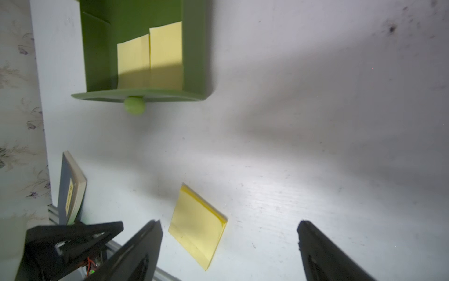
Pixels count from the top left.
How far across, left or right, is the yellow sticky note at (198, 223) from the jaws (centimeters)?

left by 3.7 centimetres

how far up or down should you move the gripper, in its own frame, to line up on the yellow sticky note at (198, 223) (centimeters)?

down by 9.9 centimetres

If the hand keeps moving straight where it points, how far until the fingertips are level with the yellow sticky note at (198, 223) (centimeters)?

7.8 centimetres

